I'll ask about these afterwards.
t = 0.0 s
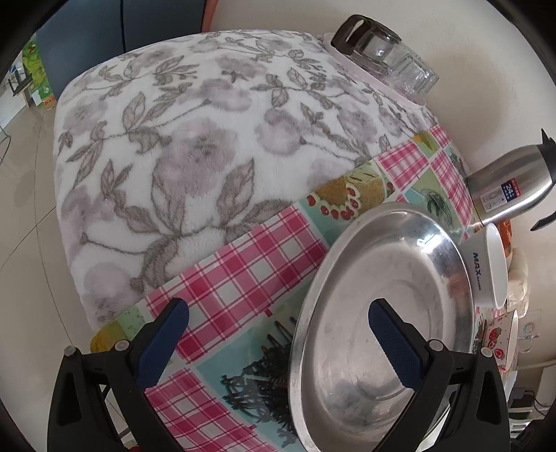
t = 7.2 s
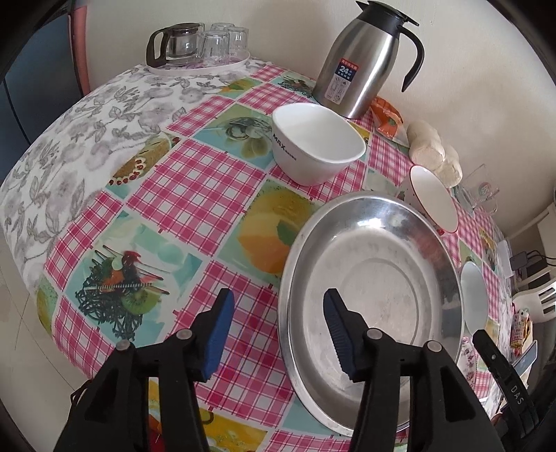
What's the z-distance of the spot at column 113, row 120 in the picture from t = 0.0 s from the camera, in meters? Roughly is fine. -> roughly 0.13 m
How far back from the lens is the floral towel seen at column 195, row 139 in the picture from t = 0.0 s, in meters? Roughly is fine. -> roughly 0.15 m
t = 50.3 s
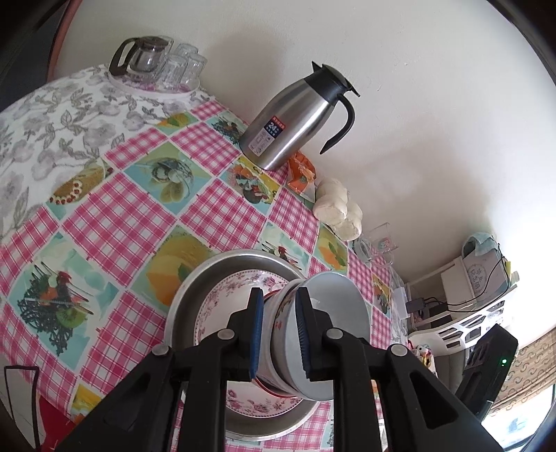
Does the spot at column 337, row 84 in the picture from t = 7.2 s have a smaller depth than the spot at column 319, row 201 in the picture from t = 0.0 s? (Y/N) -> N
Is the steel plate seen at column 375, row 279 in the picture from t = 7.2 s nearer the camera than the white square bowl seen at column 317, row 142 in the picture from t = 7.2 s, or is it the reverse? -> the steel plate
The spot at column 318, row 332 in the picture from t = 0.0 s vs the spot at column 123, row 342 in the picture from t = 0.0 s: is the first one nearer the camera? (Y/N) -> N
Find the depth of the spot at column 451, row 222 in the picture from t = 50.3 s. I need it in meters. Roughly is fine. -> roughly 0.59 m
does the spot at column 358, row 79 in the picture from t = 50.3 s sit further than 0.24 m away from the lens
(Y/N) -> Y
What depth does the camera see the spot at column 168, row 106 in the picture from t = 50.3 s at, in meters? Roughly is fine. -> roughly 0.37 m
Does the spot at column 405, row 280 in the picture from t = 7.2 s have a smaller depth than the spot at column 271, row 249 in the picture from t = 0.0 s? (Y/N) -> N
